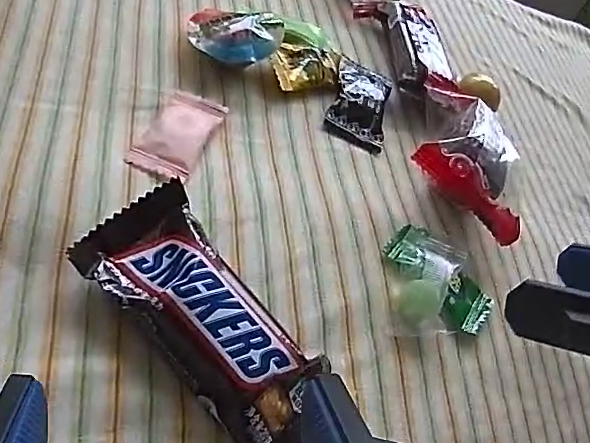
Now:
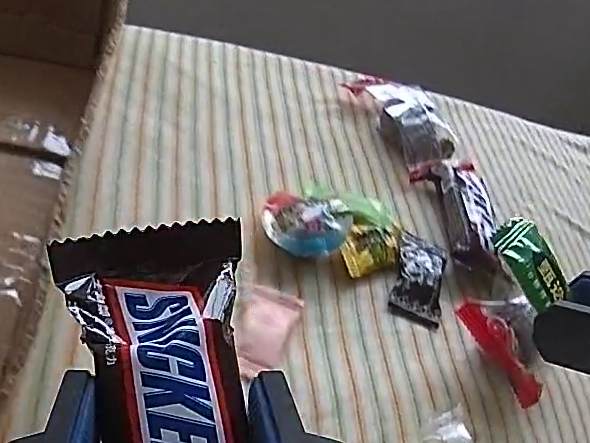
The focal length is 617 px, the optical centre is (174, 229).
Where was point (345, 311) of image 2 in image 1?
[275, 124]
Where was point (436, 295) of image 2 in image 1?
[378, 120]
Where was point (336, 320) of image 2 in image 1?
[264, 131]
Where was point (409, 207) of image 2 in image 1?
[352, 38]
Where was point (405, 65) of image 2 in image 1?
out of view
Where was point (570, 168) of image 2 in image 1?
[532, 36]
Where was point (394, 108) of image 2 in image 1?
out of view
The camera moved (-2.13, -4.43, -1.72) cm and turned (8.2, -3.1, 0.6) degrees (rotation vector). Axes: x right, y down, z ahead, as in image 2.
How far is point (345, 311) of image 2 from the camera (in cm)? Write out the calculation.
In image 1: (275, 124)
Lens distortion: too large to triangulate
Depth ≈ 26.3 cm
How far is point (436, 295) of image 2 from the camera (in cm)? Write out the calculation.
In image 1: (378, 120)
Lens distortion: too large to triangulate
Depth ≈ 27.4 cm
